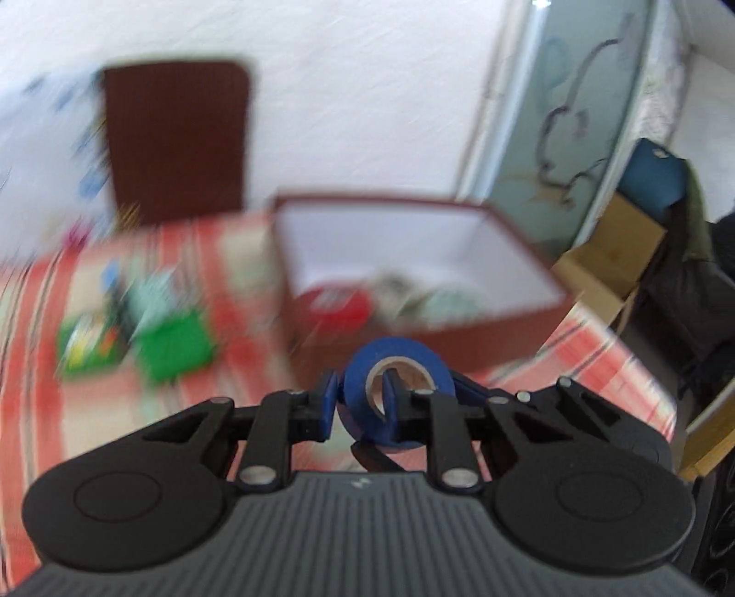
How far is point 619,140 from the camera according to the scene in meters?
1.010

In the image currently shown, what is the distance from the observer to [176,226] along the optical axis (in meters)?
0.433

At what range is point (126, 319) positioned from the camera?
278 mm

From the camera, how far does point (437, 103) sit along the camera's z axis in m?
0.567

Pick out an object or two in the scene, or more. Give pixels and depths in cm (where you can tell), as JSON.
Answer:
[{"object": "brown lid", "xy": [175, 138], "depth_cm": 36.6}, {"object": "open brown box", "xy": [528, 317], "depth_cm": 27.0}, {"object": "blue bag", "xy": [653, 175]}, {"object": "red-striped tablecloth", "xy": [42, 322]}, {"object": "cardboard box", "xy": [611, 257], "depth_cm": 125.7}]

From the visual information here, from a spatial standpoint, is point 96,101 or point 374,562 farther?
point 96,101

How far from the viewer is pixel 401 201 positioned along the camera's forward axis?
37.0 cm

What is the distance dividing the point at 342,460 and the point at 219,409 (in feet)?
0.609

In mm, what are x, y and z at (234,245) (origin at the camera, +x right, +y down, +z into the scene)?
(-159, -66, 412)

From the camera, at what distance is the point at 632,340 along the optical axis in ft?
4.045

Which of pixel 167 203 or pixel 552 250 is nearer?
pixel 167 203

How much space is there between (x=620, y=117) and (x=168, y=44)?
57.90 inches

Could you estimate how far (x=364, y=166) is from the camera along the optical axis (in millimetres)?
587

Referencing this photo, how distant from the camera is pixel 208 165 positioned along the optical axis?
416 mm

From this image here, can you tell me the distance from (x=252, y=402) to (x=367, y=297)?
6.03 inches

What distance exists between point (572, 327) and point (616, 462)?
447mm

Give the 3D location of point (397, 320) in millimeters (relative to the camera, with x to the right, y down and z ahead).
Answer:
(37, 23, 336)

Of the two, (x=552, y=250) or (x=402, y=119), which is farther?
(x=552, y=250)
